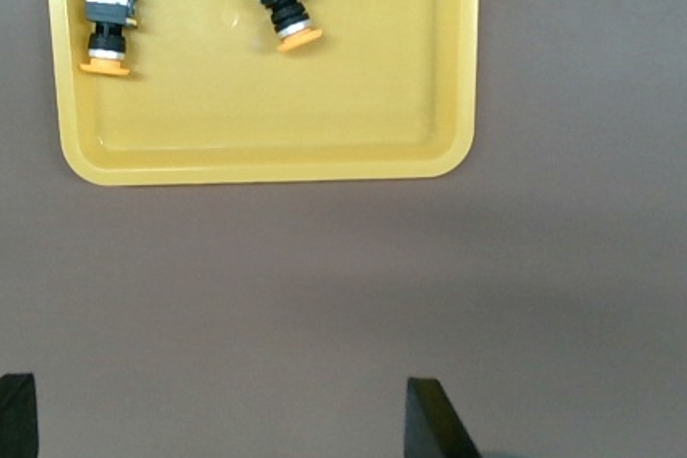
How far should the hand move laterally to line up with the yellow tray @ (265, 119)? Right by 1.1 centimetres
Along the tool's pointing axis, how far past the tip is the yellow tray @ (265, 119)? 37.8 centimetres
